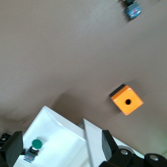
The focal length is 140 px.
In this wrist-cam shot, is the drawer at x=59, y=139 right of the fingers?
No
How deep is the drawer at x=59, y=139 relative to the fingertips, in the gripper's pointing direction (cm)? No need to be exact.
31
